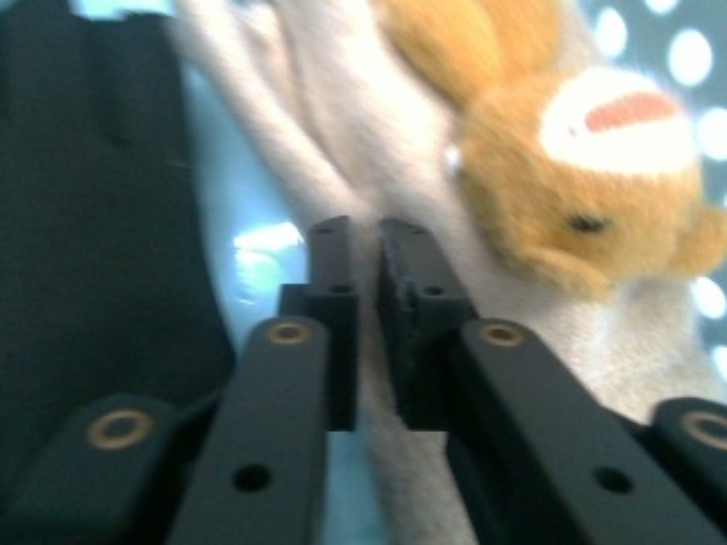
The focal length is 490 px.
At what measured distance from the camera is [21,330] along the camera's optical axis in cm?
12.4

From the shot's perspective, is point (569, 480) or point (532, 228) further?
point (532, 228)

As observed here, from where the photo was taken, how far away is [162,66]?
0.13 meters

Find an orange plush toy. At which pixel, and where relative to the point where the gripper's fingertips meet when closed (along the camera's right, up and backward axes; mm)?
(578, 160), offset (46, 19, 2)

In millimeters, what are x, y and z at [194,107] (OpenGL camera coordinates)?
(-47, 45, -133)

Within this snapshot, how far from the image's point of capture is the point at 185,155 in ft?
0.43

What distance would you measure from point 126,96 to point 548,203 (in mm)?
112

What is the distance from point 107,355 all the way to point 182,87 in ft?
0.25

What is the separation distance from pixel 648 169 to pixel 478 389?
0.07 m

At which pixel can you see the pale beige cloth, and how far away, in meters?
(330,146), 0.113 meters

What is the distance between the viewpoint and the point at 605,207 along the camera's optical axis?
0.10 metres

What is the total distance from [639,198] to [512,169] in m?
0.03

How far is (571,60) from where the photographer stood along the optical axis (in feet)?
0.40

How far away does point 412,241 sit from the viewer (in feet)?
0.32

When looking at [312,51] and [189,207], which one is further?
[189,207]

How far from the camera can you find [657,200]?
0.10 m

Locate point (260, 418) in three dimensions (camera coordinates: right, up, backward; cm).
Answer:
(-1.2, -1.7, -5.8)

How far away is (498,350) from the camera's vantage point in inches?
2.88

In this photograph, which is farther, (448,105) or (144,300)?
(144,300)

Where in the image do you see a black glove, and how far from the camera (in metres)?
(23, 228), 0.126 metres
